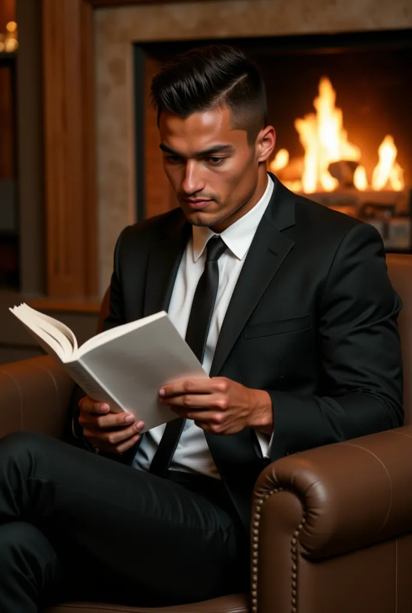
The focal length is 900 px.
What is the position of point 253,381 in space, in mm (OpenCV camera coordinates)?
(80, 128, 1541)

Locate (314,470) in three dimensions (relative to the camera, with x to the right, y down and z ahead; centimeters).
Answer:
(15, 23, 124)

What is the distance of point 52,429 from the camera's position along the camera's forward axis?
1880mm

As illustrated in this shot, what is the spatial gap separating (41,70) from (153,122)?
456mm

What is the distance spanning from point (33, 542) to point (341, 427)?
510 millimetres

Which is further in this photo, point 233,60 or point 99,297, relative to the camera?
point 99,297

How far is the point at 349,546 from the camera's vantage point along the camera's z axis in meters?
1.27

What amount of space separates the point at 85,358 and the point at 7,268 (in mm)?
2843

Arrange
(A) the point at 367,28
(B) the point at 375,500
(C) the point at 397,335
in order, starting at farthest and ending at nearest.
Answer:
(A) the point at 367,28, (C) the point at 397,335, (B) the point at 375,500

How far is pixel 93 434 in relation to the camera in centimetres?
148

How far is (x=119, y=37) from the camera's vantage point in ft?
10.9

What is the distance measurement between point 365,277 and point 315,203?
8.7 inches

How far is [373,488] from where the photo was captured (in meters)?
1.27

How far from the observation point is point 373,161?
3.41 m

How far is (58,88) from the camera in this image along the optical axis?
10.9 ft

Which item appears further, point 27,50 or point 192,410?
point 27,50

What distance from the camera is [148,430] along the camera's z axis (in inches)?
59.4

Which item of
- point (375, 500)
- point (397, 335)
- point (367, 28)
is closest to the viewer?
point (375, 500)

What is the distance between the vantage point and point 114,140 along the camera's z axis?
338cm

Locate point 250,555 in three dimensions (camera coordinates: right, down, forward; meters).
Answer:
(0.06, 0.36, 1.31)

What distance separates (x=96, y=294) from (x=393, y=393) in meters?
2.05

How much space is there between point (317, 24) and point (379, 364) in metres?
1.93

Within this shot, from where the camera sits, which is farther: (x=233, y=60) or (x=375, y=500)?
(x=233, y=60)
